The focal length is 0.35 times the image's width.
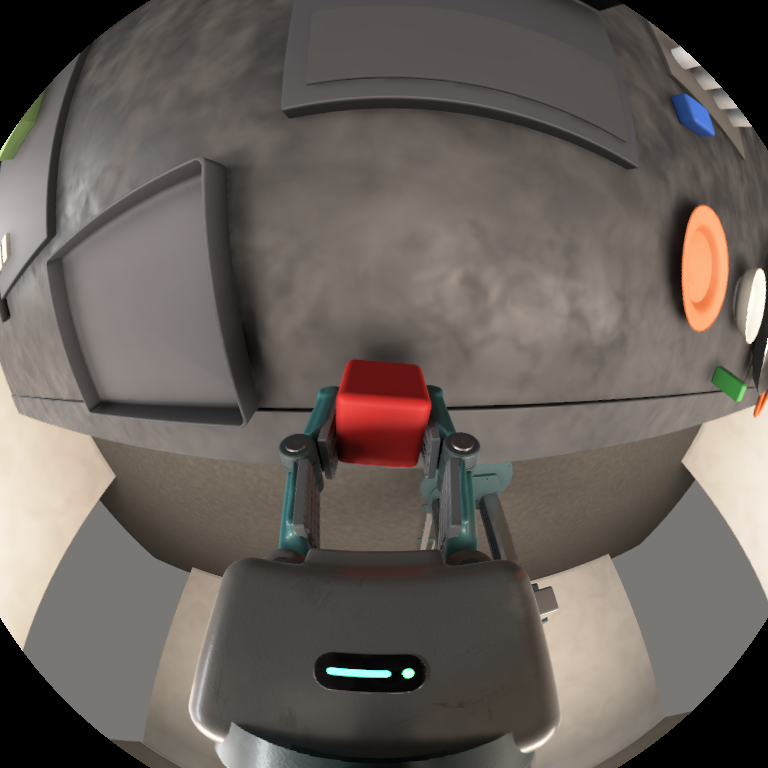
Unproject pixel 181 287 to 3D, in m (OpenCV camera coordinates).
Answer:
(-0.143, -0.068, 0.146)

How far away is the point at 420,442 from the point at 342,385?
0.133 feet

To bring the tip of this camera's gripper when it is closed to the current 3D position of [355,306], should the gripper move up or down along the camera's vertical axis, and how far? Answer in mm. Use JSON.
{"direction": "up", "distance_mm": 65}

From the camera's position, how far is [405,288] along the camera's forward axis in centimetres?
15.4

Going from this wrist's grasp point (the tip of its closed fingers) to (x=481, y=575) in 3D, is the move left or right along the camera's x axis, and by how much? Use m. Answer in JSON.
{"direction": "right", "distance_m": 0.022}

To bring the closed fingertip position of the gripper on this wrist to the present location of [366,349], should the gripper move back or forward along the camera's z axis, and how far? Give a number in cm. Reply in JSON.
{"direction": "forward", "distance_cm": 3.8}

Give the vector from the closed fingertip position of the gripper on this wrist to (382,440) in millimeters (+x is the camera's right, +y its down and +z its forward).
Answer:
(1, 5, -24)

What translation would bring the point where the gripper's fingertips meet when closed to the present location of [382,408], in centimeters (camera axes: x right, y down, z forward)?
(0.1, -0.9, -3.2)

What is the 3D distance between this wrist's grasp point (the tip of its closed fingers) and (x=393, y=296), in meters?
0.07

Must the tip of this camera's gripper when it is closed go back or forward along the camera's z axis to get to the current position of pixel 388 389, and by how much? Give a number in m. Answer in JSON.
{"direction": "back", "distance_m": 0.027}

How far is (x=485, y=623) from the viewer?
3.4 centimetres

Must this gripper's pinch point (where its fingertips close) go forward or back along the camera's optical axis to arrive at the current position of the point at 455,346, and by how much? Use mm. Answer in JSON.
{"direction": "forward", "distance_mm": 37}

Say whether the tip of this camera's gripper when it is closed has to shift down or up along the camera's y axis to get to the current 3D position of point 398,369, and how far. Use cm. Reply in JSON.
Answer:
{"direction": "up", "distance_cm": 2.5}

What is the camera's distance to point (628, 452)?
1.44m

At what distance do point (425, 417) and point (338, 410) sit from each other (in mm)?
34

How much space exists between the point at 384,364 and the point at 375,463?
0.05 metres

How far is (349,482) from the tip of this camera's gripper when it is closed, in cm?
144.9

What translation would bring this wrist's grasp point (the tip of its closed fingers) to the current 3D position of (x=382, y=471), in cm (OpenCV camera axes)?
(-0.6, 45.6, 128.1)

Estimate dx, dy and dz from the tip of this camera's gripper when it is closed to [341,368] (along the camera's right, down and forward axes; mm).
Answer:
(-27, -29, 45)

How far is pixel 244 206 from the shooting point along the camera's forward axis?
0.13 m
